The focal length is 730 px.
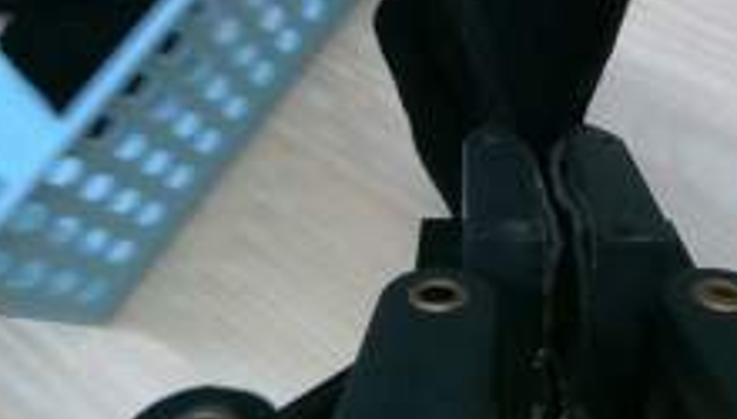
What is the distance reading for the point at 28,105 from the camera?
308 mm

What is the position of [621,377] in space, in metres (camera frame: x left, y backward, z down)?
(-0.028, -0.078, 0.018)

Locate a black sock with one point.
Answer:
[504,35]

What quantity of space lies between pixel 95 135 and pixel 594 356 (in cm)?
17.2

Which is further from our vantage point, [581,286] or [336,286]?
[336,286]

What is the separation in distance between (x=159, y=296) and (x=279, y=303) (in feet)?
0.14

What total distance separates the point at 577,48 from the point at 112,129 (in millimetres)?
144

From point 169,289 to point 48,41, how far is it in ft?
0.36

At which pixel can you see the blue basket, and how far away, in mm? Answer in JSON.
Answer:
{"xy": [202, 135], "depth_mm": 252}

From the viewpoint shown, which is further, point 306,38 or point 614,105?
point 306,38

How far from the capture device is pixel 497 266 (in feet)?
0.26

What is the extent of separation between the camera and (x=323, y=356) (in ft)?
0.82

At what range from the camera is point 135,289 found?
273 mm

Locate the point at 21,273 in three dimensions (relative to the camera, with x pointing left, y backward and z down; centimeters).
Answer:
(9.5, -22.0, 1.7)

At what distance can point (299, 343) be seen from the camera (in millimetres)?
253

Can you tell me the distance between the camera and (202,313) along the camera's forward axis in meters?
0.27

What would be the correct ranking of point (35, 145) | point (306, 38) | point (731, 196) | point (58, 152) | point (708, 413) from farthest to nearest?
point (35, 145) > point (306, 38) > point (731, 196) > point (58, 152) > point (708, 413)

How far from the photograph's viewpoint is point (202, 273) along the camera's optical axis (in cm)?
26.8

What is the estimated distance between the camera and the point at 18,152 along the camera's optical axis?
30.3 cm
